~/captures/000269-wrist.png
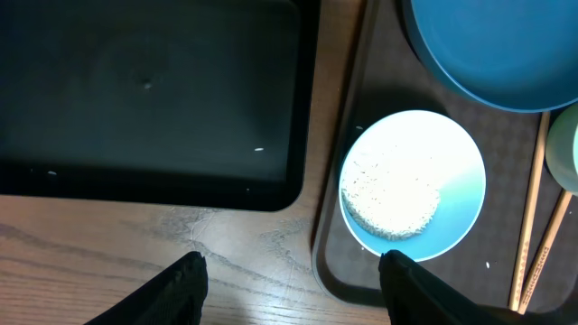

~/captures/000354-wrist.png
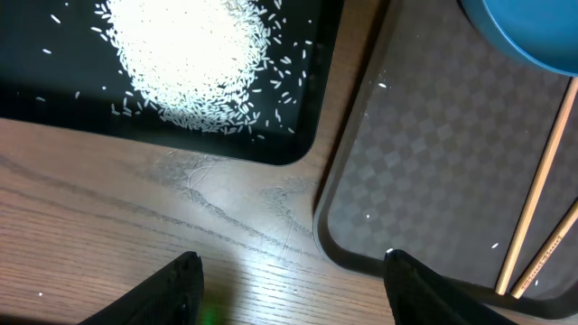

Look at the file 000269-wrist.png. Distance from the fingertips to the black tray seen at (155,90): 8.3 inches.
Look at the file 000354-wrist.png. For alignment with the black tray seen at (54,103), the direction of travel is left.
